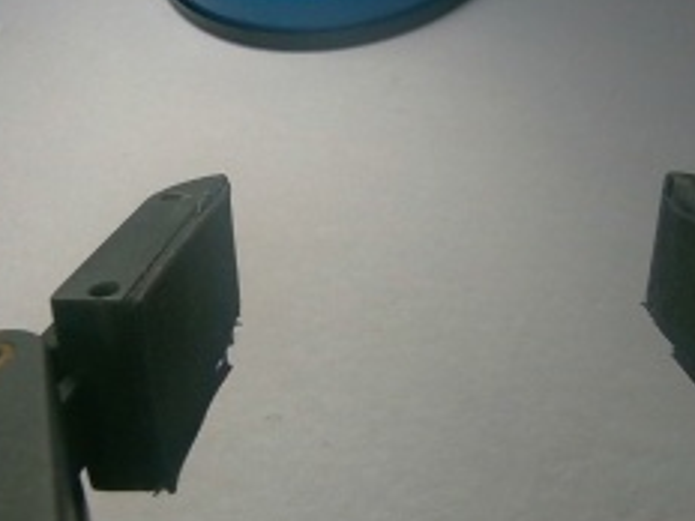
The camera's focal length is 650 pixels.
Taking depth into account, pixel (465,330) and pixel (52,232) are 12.4 cm apart.
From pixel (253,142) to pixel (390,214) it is 5.2 cm.
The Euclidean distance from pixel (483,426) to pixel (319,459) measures 3.8 cm.
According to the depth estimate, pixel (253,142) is 20.1 cm from the camera.
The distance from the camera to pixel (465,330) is 15.9 cm.
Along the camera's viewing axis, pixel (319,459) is 15.0 cm out.
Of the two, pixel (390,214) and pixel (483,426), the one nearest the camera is pixel (483,426).
